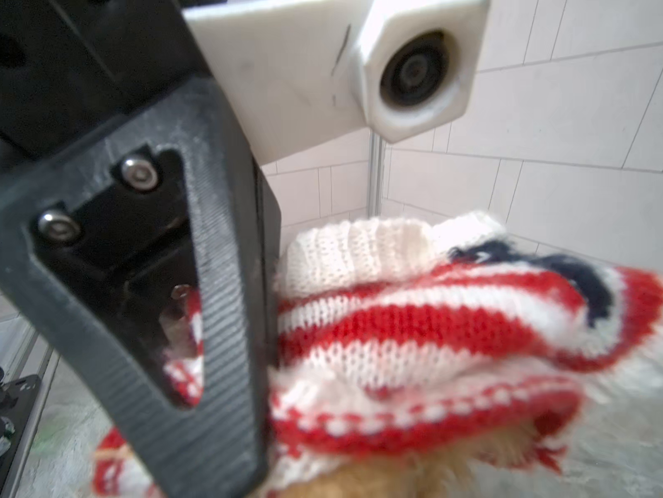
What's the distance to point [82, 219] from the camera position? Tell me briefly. It's 5.6 cm away.
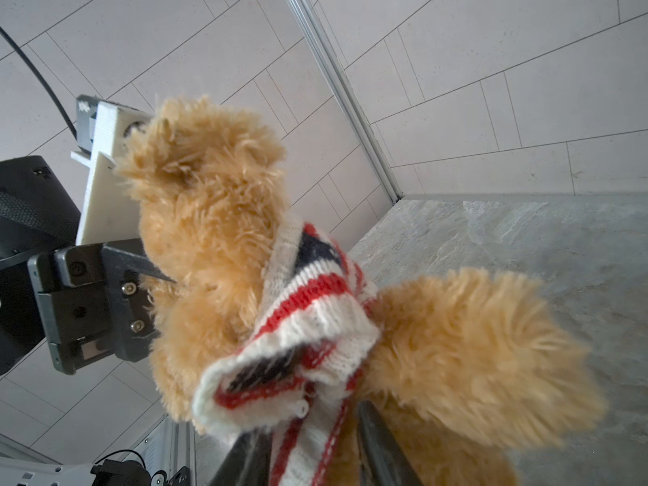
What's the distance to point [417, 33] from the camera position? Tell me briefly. It's 49.7 cm away.
